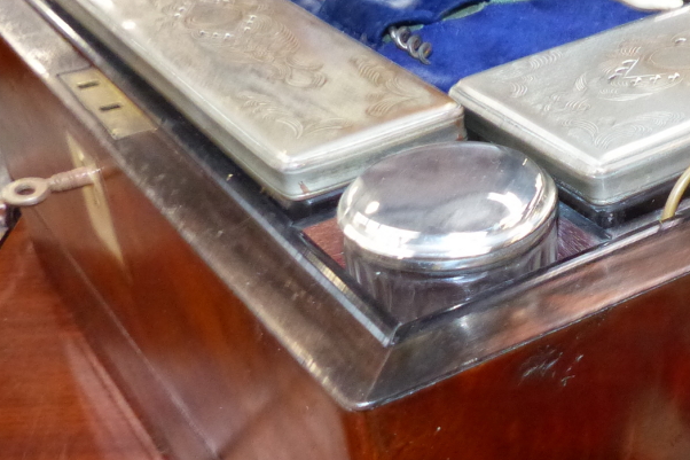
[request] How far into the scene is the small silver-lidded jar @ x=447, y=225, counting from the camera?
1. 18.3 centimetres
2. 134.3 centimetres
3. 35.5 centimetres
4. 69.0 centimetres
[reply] 3.
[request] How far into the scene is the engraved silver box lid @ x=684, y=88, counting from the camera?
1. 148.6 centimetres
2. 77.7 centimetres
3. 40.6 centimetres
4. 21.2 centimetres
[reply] 3.
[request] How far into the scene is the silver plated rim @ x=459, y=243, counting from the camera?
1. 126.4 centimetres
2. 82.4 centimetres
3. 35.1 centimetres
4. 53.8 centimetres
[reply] 3.
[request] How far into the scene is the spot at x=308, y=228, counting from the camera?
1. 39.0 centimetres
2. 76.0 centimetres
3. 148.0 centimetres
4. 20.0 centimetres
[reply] 1.
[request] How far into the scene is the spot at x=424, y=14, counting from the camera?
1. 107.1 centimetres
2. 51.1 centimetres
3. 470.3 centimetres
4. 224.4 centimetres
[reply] 2.
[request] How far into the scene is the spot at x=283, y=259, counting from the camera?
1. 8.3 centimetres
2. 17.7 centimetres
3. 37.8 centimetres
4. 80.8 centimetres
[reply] 3.
